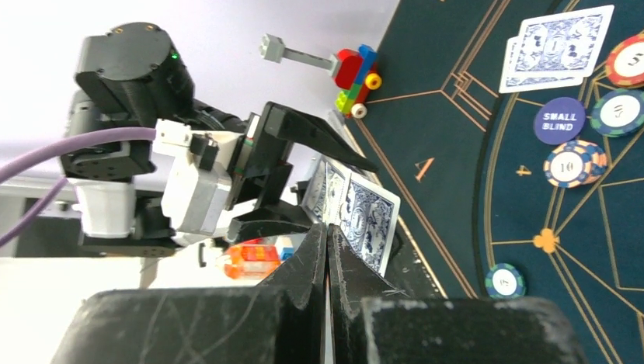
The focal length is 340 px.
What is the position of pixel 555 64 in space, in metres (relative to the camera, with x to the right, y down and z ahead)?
(0.239, -0.121, 0.337)

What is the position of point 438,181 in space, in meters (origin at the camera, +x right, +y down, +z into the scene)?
(0.166, -0.001, 0.475)

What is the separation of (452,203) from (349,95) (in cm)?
30.1

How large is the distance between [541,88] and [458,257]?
220 millimetres

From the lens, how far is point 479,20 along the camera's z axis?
437 mm

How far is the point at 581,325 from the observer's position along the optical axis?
0.294 meters

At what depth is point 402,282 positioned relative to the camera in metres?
0.519

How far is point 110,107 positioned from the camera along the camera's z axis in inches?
10.40

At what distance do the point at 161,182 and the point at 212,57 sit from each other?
0.314 metres

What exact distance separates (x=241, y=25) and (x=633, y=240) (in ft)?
2.048

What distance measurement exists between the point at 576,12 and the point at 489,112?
0.411 feet

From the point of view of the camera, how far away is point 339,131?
0.760 meters

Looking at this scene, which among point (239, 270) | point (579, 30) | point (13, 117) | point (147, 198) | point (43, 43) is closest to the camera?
point (579, 30)

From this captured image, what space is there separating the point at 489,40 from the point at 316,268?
0.440 m

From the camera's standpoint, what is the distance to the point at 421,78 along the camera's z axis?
20.86 inches

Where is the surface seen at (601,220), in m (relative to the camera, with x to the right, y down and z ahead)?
(0.248, 0.034, 0.288)

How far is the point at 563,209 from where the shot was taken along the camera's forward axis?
0.318m

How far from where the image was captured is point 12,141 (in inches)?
25.68

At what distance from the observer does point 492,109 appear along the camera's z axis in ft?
1.319

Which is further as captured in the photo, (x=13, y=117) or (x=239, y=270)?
(x=239, y=270)

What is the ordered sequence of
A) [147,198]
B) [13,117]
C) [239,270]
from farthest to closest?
[239,270] > [13,117] > [147,198]

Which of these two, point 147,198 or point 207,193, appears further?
point 147,198

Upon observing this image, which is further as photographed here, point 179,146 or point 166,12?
point 166,12
